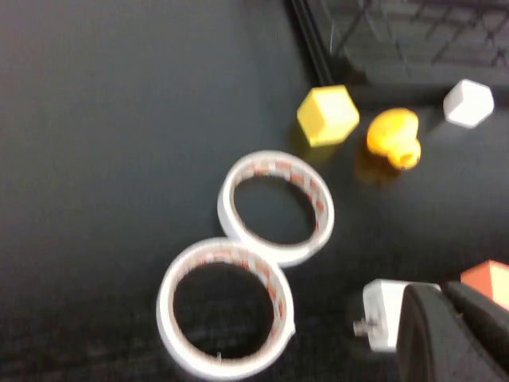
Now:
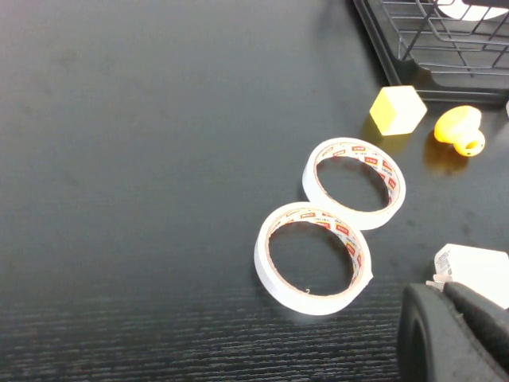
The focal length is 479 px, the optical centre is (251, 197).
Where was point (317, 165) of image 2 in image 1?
[235, 189]
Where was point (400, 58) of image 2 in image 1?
[332, 51]
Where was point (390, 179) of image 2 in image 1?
[317, 201]
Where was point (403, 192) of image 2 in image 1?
[331, 219]
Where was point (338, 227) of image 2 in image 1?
[257, 266]
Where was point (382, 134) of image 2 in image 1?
[311, 142]
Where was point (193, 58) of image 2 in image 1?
[86, 47]
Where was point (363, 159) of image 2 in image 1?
[288, 177]
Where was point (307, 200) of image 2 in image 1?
[222, 234]
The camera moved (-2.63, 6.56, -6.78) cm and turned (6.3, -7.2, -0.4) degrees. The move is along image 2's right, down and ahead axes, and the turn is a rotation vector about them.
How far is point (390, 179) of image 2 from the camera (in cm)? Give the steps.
Match in image 1: (317, 201)
Lens distortion: small
With the camera's turn undone = (317, 201) rotated by (-6.3, 7.2, 0.4) degrees = (380, 255)
Parallax in y = 255 − 179 = 76 px
Pixels from centre = 255 − 197 = 58 px
Depth = (focal length × move down − pixels from centre × move ahead) ÷ parallax = (479 × 6.56 − 58 × (-6.78)) ÷ 76 = (3142.24 − (-393.24)) ÷ 76 = 3535.48 ÷ 76 = 46.5 cm
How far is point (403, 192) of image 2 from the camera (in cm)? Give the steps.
Match in image 1: (331, 219)
Lens distortion: small
With the camera's turn undone = (331, 219) rotated by (-6.3, 7.2, 0.4) degrees = (396, 275)
Parallax in y = 275 − 192 = 83 px
Pixels from centre = 275 − 197 = 78 px
Depth = (focal length × move down − pixels from centre × move ahead) ÷ parallax = (479 × 6.56 − 78 × (-6.78)) ÷ 83 = (3142.24 − (-528.84)) ÷ 83 = 3671.08 ÷ 83 = 44.2 cm
